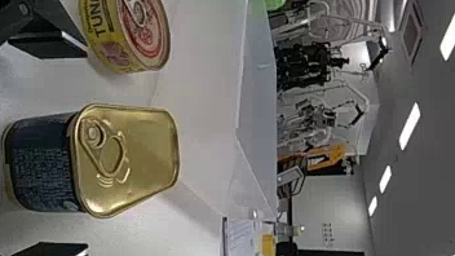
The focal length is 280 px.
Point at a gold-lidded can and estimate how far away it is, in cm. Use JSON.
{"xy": [92, 159], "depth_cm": 13.3}
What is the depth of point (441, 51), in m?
3.632
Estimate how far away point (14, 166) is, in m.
0.134
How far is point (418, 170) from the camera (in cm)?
453.9
